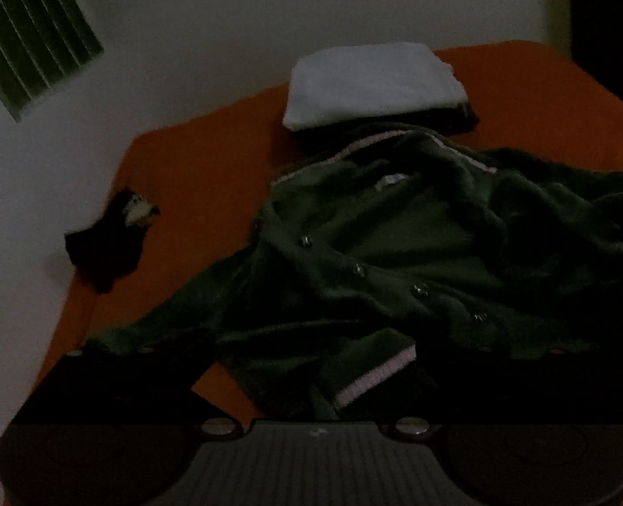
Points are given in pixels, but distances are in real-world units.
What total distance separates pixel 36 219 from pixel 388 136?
0.86m

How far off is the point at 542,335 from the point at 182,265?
1.937ft

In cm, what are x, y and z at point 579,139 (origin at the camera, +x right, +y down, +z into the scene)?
(51.4, -22.0, 44.3)

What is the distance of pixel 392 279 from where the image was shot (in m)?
0.41

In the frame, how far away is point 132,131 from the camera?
104.4 centimetres

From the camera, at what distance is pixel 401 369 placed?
0.32 metres

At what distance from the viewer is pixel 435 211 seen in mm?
462

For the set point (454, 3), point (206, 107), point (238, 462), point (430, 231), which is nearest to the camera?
point (238, 462)

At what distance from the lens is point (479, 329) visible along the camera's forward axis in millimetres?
309

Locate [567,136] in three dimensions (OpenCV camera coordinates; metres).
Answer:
(0.494, -0.226, 0.459)

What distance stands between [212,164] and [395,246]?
0.54 m

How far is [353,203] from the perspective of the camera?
50.5cm

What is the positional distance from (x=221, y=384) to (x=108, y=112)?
1.04 metres

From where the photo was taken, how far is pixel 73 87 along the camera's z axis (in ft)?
2.49

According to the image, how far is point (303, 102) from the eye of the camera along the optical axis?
1.902 feet

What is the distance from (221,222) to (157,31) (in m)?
0.86

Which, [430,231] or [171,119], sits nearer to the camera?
[430,231]

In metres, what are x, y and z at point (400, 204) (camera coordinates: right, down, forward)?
(0.135, -0.074, 0.484)

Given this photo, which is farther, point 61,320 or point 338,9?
point 338,9

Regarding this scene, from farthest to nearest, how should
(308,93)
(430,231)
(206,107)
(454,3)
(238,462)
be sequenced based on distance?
(206,107)
(454,3)
(308,93)
(430,231)
(238,462)

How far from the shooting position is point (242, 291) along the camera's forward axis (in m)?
0.44

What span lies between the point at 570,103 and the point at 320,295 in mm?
689

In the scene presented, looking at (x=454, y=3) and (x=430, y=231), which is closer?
(x=430, y=231)
